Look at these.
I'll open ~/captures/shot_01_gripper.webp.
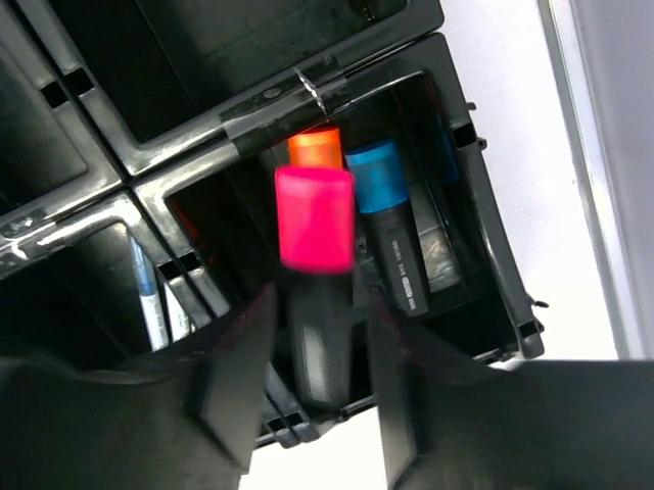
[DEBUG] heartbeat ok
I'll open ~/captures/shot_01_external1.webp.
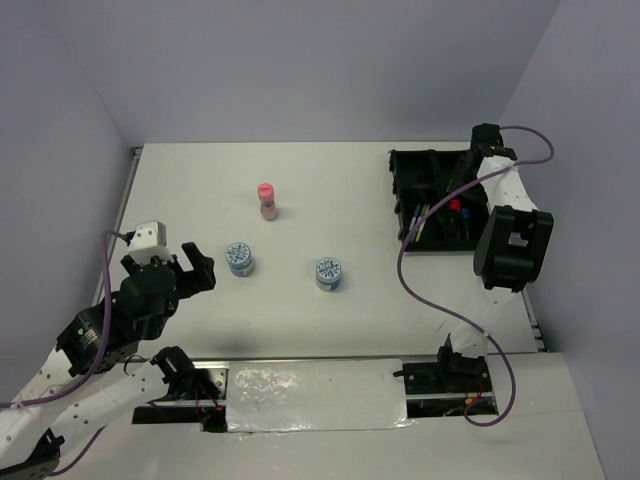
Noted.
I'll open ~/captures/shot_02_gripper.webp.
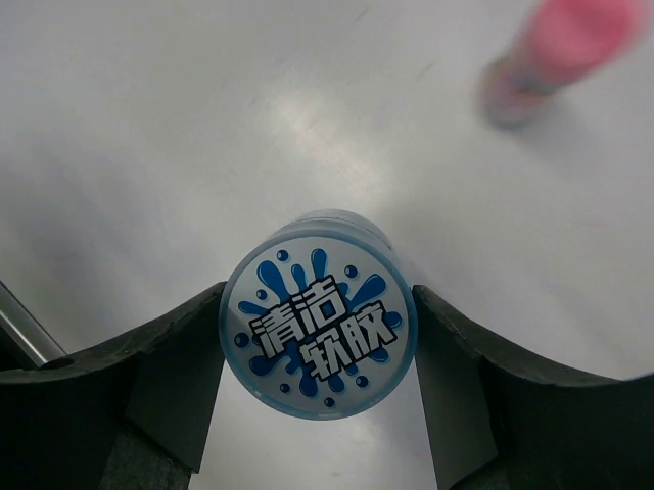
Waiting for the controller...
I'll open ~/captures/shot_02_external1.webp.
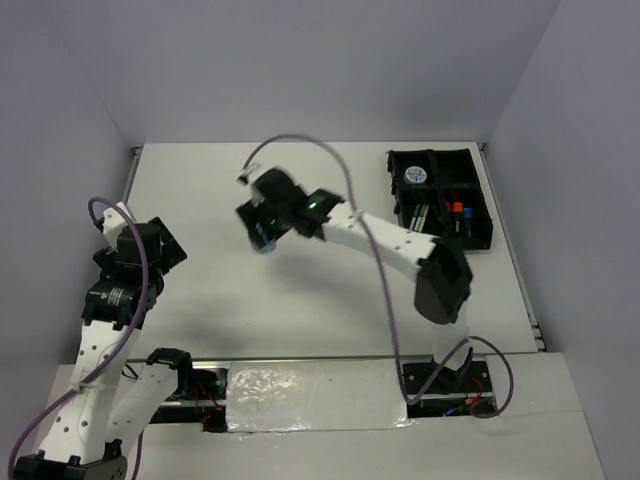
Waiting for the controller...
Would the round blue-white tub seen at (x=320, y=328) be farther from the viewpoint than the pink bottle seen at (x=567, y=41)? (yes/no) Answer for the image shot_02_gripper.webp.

no

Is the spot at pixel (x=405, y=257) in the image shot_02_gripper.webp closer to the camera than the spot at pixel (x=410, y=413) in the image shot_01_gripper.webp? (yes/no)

no

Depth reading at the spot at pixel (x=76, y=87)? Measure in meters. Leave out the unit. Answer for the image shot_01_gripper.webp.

0.132

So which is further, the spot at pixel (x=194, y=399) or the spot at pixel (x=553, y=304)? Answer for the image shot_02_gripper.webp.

spot at pixel (x=553, y=304)

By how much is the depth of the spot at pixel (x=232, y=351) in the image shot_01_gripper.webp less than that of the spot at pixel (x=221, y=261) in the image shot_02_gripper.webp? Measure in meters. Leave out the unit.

0.240

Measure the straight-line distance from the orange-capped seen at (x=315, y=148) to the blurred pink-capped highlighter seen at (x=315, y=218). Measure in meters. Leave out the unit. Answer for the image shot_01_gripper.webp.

0.045

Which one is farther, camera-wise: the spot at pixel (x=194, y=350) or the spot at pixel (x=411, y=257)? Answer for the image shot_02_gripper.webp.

spot at pixel (x=411, y=257)

